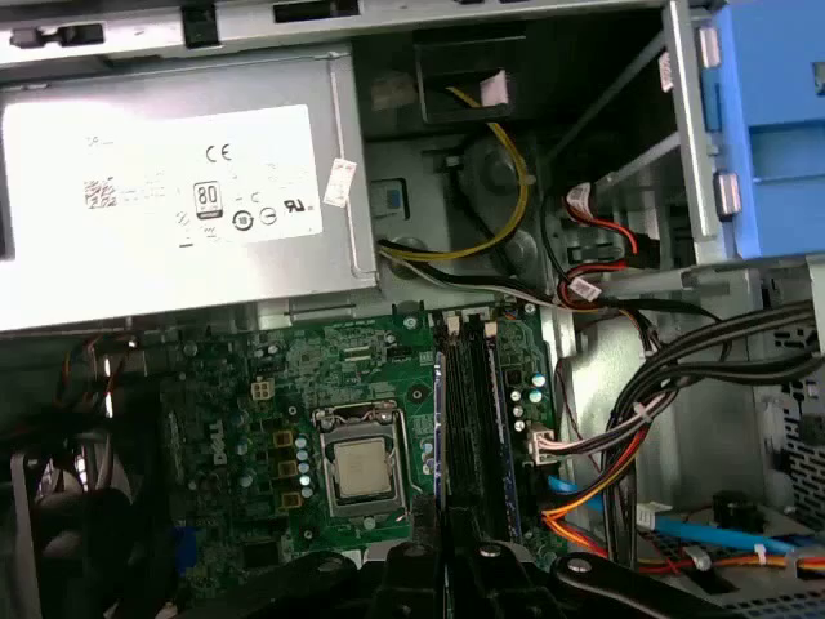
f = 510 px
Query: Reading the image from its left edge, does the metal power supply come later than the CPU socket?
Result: no
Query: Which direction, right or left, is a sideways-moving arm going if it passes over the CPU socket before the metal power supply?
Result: left
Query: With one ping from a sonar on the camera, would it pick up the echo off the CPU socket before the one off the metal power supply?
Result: no
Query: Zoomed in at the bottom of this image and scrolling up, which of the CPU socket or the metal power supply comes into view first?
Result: the CPU socket
